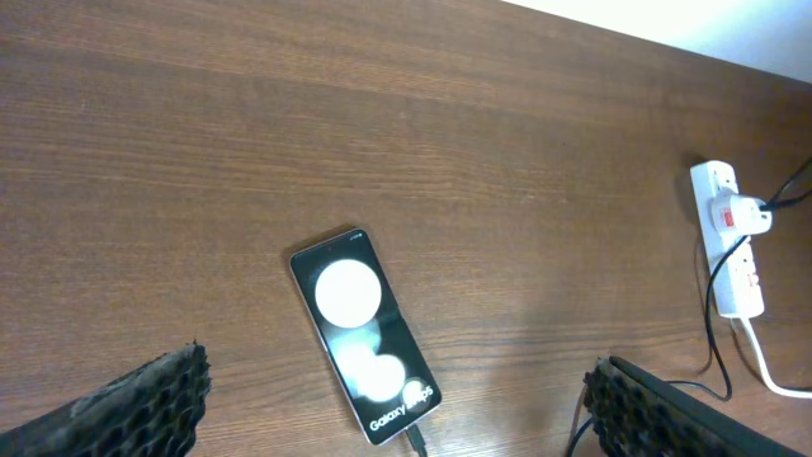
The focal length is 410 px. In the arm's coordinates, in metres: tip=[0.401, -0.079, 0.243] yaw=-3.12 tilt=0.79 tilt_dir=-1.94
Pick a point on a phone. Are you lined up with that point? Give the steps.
Phone: at (368, 340)
Spot straight below the gripper: (287, 348)
Gap right in the image ≈ 0.063 m
Gap up in the image ≈ 0.007 m
Image right, in the arm's axes = (cos(yaw), sin(yaw)) = (cos(-3.12), sin(-3.12)) = (-1.000, -0.022)
Image up, in the arm's axes = (-sin(yaw), cos(yaw)) = (0.022, -1.000)
Move = gap right × image right + gap up × image up = 0.063 × (-1.000, -0.022) + 0.007 × (0.022, -1.000) = (-0.063, -0.008) m
Target = tip + move = (0.401, -0.079) + (-0.063, -0.008) = (0.338, -0.087) m
Distance to move = √((-0.063)² + (-0.008)²) = 0.064 m
Lined up (within 0.02 m)? 0.064 ≥ 0.02, so no
